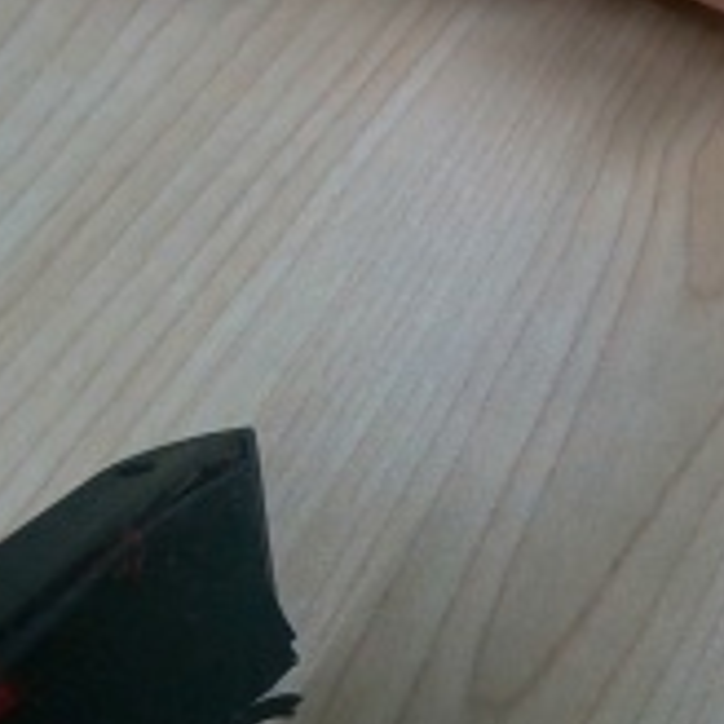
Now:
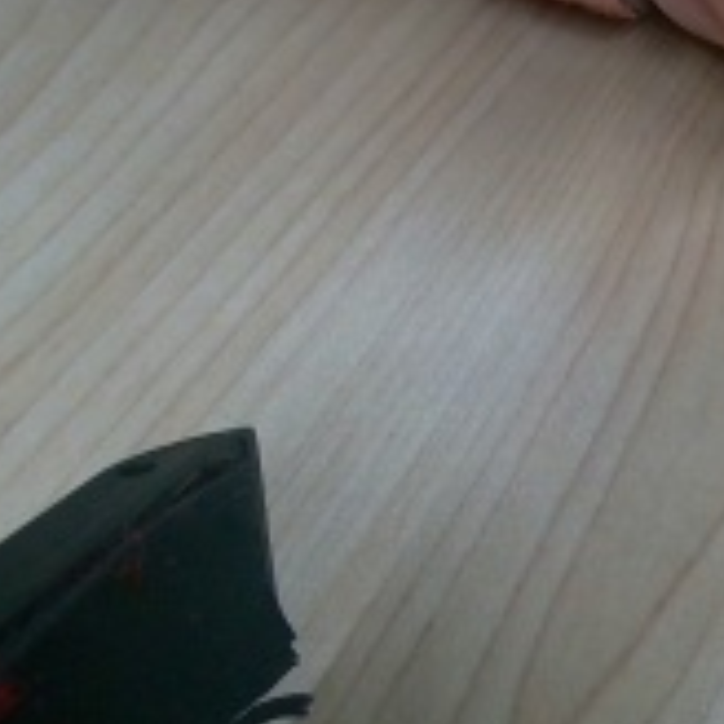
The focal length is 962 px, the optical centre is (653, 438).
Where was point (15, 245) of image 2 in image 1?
out of view
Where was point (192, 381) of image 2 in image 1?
[138, 366]
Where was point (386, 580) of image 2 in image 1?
[341, 553]
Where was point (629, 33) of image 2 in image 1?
out of view
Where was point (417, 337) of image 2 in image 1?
[364, 312]
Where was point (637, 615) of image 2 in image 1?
[594, 575]
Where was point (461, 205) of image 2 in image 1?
[404, 179]
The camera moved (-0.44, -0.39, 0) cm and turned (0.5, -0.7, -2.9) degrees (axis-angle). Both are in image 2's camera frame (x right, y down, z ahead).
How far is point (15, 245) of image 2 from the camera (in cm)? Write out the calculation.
Same point in image 1: out of view, so can't triangulate
Depth ≈ 12.8 cm
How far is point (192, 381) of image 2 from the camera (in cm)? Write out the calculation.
Same point in image 1: (138, 366)
Lens distortion: small
Corrected for the turn = (138, 366) rotated by (-0.5, 0.7, 2.9) degrees = (157, 349)
Disparity in x = 157 − 192 = -35 px
Pixels from centre = 157 − 653 = -496 px
Depth = (focal length × move right − pixels from centre × move ahead) / disparity = (962 × (-0.44) − (-496) × 0) / (-35) = (-423.28 − 0) / (-35) = -423.28 / (-35) = 12.1 cm
